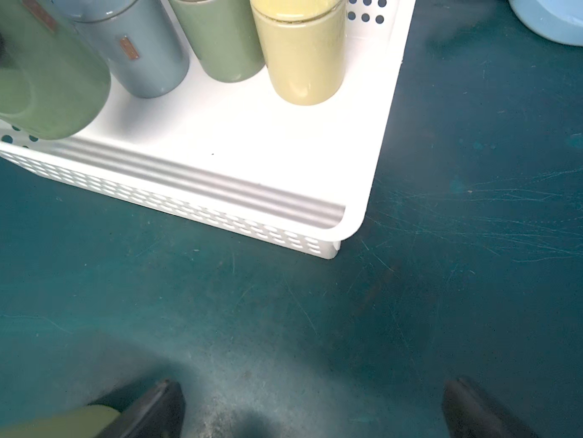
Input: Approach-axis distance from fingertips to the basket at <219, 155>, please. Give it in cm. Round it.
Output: 23
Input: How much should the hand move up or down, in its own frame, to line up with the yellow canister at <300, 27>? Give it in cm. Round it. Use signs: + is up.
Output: 13
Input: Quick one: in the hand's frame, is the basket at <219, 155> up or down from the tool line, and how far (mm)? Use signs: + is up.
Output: 34
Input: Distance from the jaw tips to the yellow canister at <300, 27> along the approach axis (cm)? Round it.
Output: 20
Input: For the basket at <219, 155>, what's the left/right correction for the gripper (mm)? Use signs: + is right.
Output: -90
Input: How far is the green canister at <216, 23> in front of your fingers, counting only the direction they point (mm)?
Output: 242
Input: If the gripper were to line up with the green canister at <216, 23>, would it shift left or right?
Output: left
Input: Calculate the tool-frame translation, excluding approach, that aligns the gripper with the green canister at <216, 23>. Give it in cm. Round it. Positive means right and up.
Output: [-8, 14]
